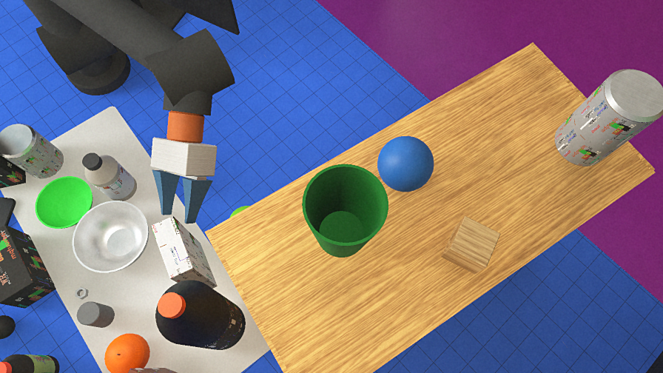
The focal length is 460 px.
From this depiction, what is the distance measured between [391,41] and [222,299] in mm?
1561

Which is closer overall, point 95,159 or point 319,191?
point 319,191

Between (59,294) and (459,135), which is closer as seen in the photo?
(459,135)

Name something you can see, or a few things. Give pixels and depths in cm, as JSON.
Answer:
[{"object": "bowl", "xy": [110, 237], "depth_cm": 91.2}, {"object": "can", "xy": [610, 117], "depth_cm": 49.2}, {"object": "box", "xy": [182, 253], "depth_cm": 72.6}]

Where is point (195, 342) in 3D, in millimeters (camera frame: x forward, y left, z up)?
(627, 185, -212)

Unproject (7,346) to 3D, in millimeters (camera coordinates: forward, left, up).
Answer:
(840, 592, -292)

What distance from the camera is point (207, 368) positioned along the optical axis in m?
0.83

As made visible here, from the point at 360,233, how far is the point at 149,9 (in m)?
0.88

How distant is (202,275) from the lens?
77.6 cm

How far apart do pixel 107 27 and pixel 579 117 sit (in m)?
0.71

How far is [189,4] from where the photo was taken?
3.246 ft

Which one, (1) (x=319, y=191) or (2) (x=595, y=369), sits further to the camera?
(2) (x=595, y=369)

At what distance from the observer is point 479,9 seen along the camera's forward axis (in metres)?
2.04

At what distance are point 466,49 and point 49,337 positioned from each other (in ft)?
5.84

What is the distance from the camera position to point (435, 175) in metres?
0.58

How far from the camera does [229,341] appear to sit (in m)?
0.78

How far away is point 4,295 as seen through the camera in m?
0.80

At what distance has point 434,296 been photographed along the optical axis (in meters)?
0.53
